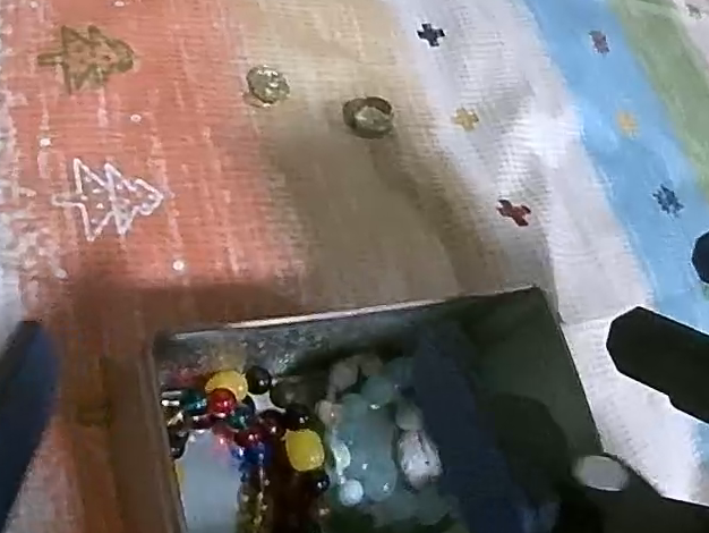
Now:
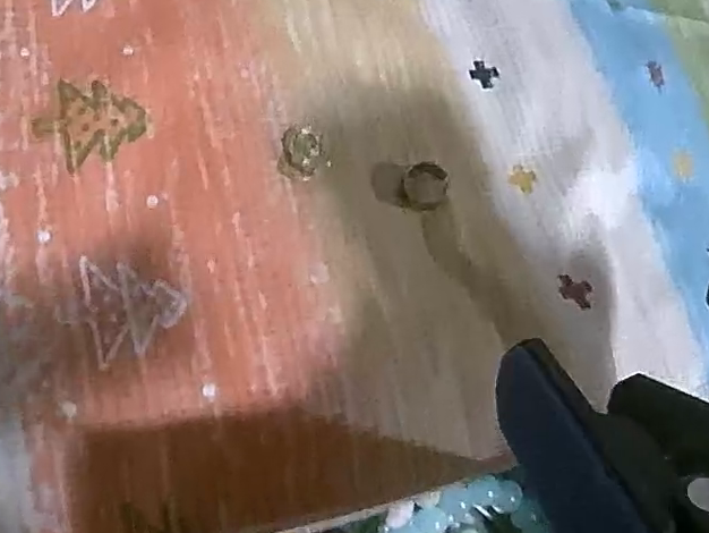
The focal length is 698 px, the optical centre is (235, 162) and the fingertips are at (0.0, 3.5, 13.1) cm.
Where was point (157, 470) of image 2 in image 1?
[133, 328]
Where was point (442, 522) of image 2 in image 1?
[388, 393]
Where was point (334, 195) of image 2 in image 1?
[291, 121]
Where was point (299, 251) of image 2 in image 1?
[260, 162]
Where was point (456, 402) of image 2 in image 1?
[402, 294]
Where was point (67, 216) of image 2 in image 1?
[65, 127]
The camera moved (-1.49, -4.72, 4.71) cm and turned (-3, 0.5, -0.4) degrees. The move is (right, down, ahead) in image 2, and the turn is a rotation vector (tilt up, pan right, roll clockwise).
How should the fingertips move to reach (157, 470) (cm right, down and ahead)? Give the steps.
Same point in image 1: (133, 328)
Lens distortion: too large to triangulate
Depth ≈ 19.6 cm
Right of the camera ≈ -2.4 cm
Down from the camera ≈ 9.3 cm
Offset = (right, down, depth) − fingertips = (-2.4, 9.3, 19.6) − (0.0, 3.5, 13.1) = (-2.4, 5.8, 6.5) cm
Between the fingers? no
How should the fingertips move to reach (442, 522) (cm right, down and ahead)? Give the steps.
Same point in image 1: (388, 393)
Lens distortion: too large to triangulate
Depth ≈ 20.6 cm
Right of the camera ≈ 7.0 cm
Down from the camera ≈ 12.1 cm
Offset = (right, down, depth) − fingertips = (7.0, 12.1, 20.6) − (0.0, 3.5, 13.1) = (7.0, 8.6, 7.5) cm
Between the fingers? no
